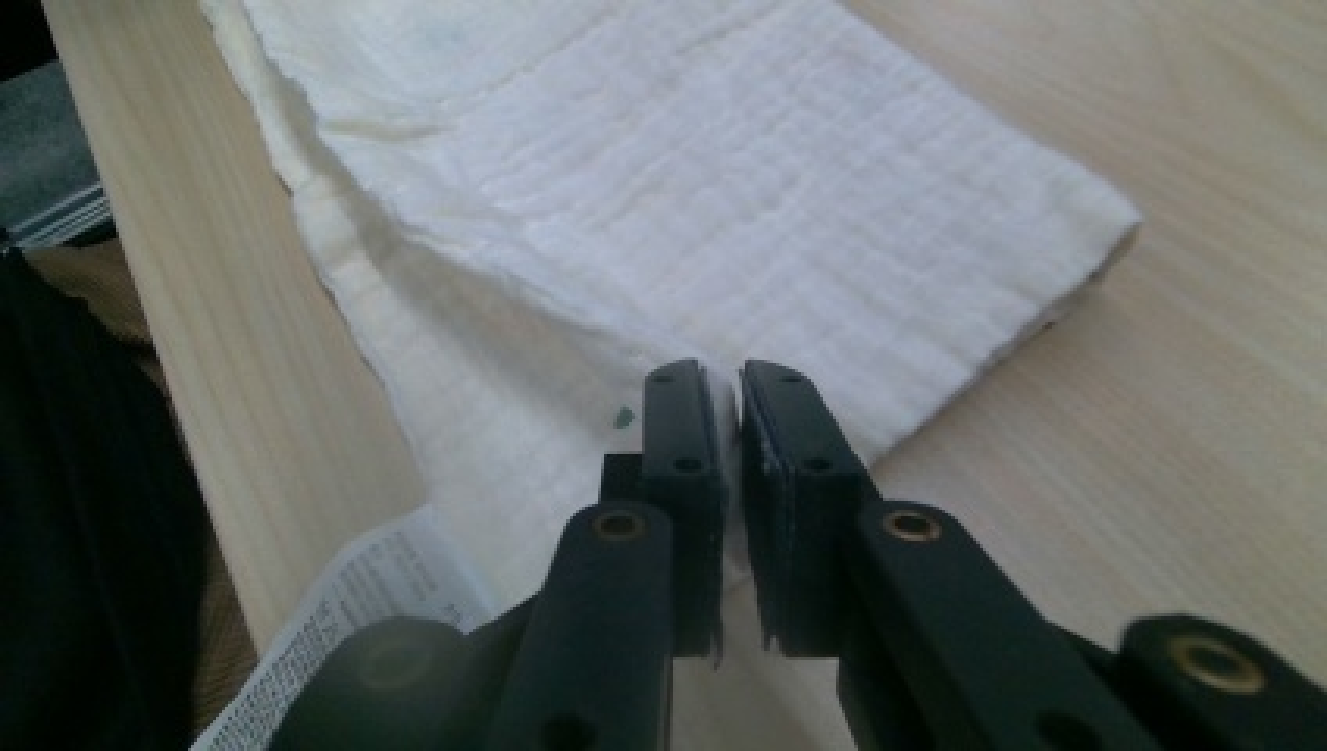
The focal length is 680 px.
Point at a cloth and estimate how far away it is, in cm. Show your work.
Position in the image: (705, 173)
Edges: (342, 307), (941, 75)
Span in pixels = √((941 − 342)² + (307 − 75)²) = 642 px
Physical span ≈ 15.4 cm
Distance from the camera = focal length × physical span / span in pixels = 680 × 15.4 / 642 = 16.3 cm
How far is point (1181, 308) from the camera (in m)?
0.14
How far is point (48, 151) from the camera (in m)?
1.26
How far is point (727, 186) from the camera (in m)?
0.16
